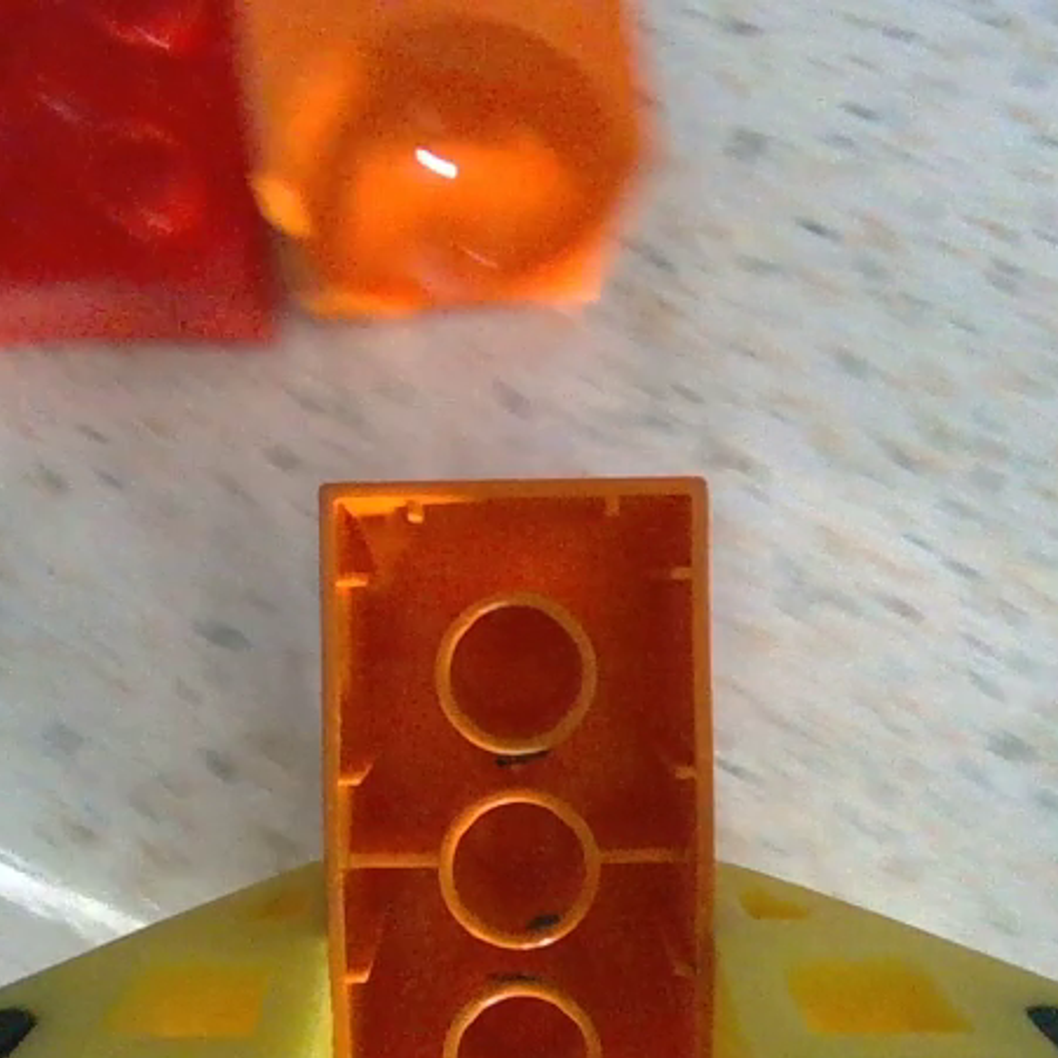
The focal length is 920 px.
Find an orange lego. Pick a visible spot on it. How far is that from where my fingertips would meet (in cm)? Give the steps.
Where the fingertips would meet: at (523, 913), depth ≈ 9.3 cm
Orange lego: at (519, 843), depth ≈ 8.1 cm
Ahead = object depth - fingertip depth = 8.1 - 9.3 = -1.2 cm
Right of the fingertips ≈ -0.1 cm
Down from the fingertips ≈ -1.1 cm
Straight-line distance = √(ahead² + right² + down²) = √((-1.2)² + (-0.1)² + (-1.1)²) = 1.6 cm
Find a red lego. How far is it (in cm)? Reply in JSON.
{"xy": [19, 170], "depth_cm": 8.0}
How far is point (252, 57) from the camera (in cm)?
7.1
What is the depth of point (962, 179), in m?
0.110
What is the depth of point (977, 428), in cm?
10.8
